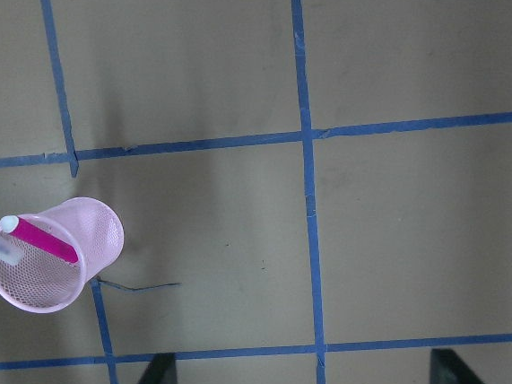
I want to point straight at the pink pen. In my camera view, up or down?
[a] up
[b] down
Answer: [a] up
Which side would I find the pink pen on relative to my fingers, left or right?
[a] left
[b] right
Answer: [a] left
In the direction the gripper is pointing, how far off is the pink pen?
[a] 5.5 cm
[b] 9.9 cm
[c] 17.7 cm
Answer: [c] 17.7 cm
